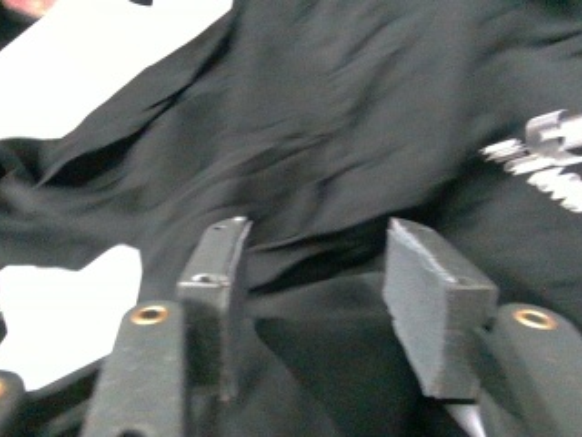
**Question:** Depth-wise, which is further back, the logo at pixel (566, 155) or the dark fabric at pixel (366, 119)?
**Answer:** dark fabric

**Question:** how far away is the spot at pixel (442, 119) from the camera in this shot
(in millimeters) Digits only.
**Answer:** 168

**Question:** Is distance camera to the spot at pixel (230, 243) smaller than 200 mm?
**Answer:** yes

**Question:** Which is nearest the camera out of the spot at pixel (339, 88) and the spot at pixel (446, 213)?
**Answer:** spot at pixel (446, 213)

**Question:** More than 250 mm between the camera and the spot at pixel (417, 62)?
**Answer:** no

**Question:** How far off is the spot at pixel (357, 223) from whoever took this picture? (in millimeters) Digits only.
**Answer:** 164

**Question:** Find the distance between the spot at pixel (284, 164) and the camera. (in millimeters) Digits only.
**Answer:** 195

**Question:** Determine the distance from the spot at pixel (284, 164) to the logo at pixel (566, 155). (in millimeters) Digits only.
**Answer:** 115

